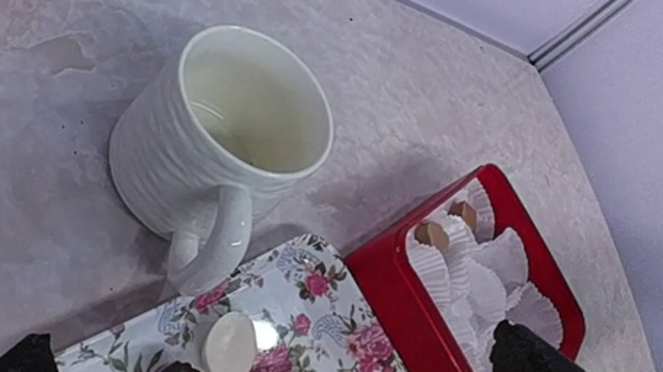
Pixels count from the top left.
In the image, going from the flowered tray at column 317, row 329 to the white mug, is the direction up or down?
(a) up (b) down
a

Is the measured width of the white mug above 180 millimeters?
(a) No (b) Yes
a

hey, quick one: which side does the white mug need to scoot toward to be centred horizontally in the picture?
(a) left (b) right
b

